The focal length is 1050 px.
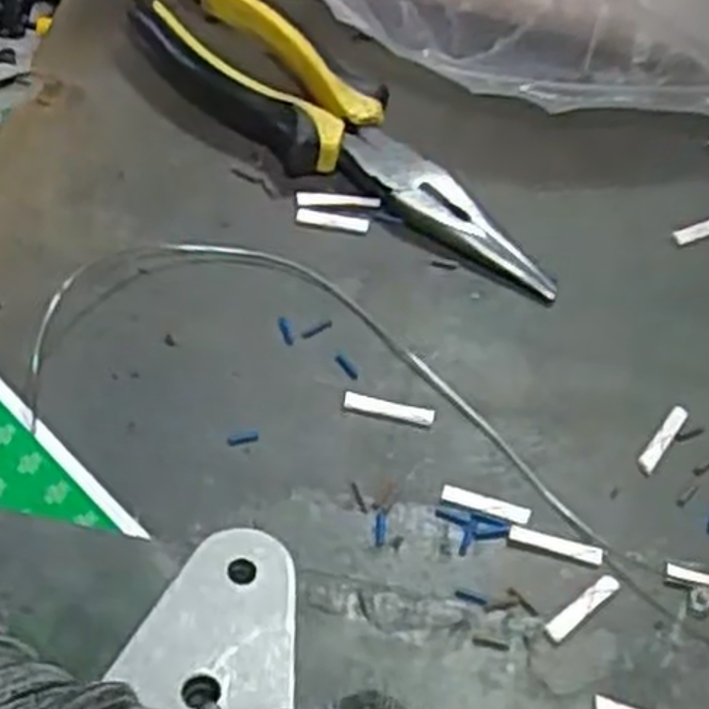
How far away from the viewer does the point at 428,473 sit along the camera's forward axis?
1.066 feet

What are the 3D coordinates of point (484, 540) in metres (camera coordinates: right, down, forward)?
(0.038, 0.056, 0.314)

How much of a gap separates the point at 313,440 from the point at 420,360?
48 millimetres

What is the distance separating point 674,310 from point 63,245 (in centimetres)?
21.7

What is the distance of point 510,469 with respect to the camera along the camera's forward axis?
1.087 ft

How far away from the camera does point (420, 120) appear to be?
423 millimetres

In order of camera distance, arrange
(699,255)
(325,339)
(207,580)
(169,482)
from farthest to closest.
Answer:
(699,255) > (325,339) > (169,482) > (207,580)

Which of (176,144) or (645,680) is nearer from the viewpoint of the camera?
(645,680)

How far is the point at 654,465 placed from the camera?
337mm

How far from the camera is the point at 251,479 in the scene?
1.043ft

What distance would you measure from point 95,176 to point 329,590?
0.587 ft

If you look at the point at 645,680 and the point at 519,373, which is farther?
the point at 519,373

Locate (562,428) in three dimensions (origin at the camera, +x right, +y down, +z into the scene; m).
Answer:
(0.067, 0.024, 0.344)

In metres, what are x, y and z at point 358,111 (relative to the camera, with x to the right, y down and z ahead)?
(0.001, -0.090, 0.393)

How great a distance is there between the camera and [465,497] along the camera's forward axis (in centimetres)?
32.1

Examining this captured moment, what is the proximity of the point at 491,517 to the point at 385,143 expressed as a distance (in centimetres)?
15.0

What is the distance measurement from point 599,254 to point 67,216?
193mm

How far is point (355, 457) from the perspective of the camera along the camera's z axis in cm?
32.6

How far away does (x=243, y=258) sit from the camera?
0.37 metres

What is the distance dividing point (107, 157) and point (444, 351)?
0.14 m

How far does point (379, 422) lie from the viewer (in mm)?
335

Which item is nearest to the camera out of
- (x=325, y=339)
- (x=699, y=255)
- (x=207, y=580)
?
(x=207, y=580)

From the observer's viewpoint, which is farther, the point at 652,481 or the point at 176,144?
the point at 176,144
